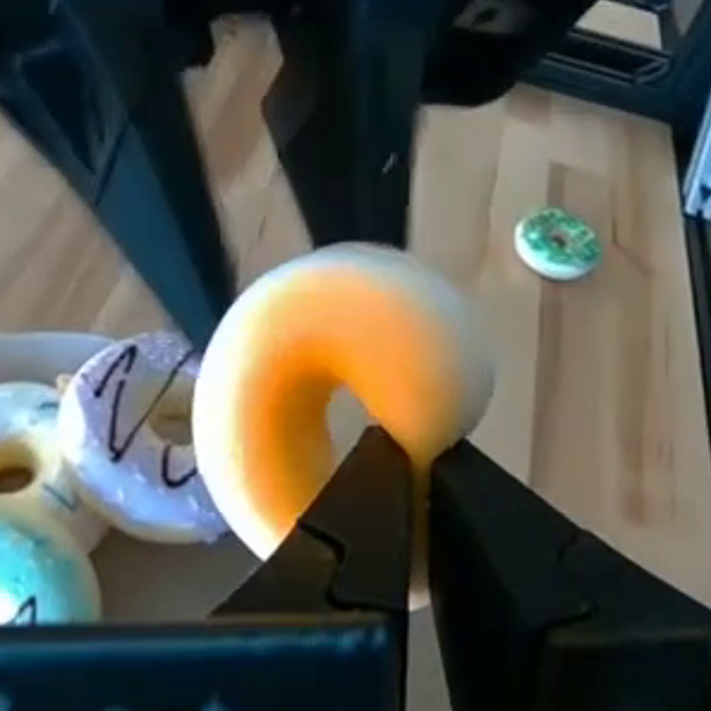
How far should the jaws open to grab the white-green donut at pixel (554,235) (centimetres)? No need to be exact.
Approximately 5 cm.
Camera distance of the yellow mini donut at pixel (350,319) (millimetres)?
104 mm, roughly.
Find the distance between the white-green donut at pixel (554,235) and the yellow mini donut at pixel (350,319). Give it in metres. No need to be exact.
Straight line: 0.39 m.
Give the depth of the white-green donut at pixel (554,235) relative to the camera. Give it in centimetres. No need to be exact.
Depth: 47 cm.
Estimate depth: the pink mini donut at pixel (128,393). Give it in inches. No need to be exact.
It's 11 in away.
